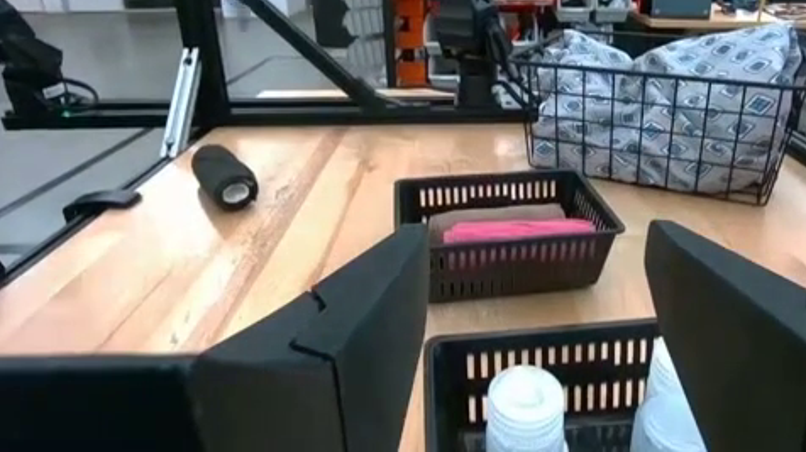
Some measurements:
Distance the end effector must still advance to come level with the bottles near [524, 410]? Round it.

Approx. 7 centimetres.

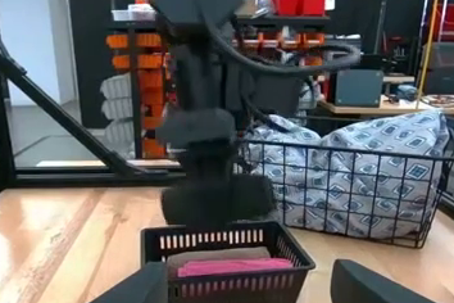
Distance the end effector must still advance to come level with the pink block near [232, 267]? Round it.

Approx. 25 centimetres.

